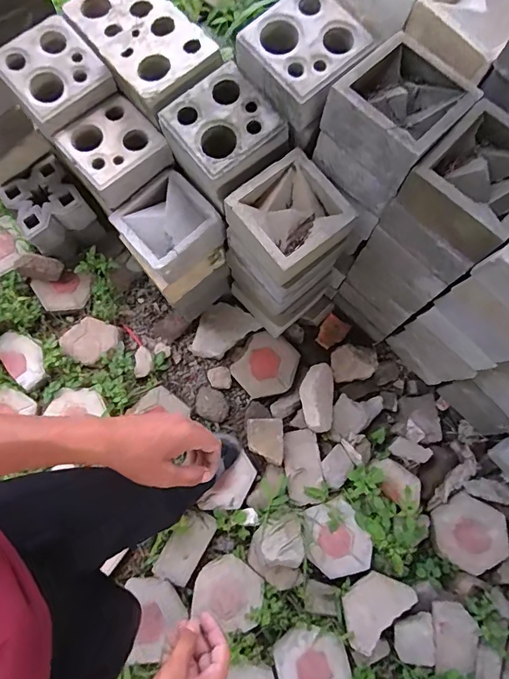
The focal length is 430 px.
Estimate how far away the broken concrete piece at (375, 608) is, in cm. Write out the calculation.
Endpoints: (407, 585), (352, 648)
Actual size: about 23.6 cm
Apparent size = sqrt((407 - 352)^2 + (648 - 585)^2) = 84 px
Distance = focal length * actual size / apparent size = 430 * 23.6 / 84 = 120.8 cm
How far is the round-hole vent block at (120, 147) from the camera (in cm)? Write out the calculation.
Endpoints: (83, 116), (141, 188)
Actual size: about 22.1 cm
Apparent size = sqrt((141 - 83)^2 + (188 - 116)^2) = 92 px
Distance = focal length * actual size / apparent size = 430 * 22.1 / 92 = 103.3 cm
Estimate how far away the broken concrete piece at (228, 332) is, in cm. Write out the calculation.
Endpoints: (192, 354), (248, 312)
Actual size: about 21.9 cm
Apparent size = sqrt((248 - 192)^2 + (354 - 312)^2) = 70 px
Distance = focal length * actual size / apparent size = 430 * 21.9 / 70 = 134.5 cm
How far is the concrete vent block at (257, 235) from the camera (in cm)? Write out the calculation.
Endpoints: (247, 249), (330, 181)
Actual size: about 23.2 cm
Apparent size = sqrt((330 - 247)^2 + (249 - 181)^2) = 107 px
Distance = focal length * actual size / apparent size = 430 * 23.2 / 107 = 93.2 cm
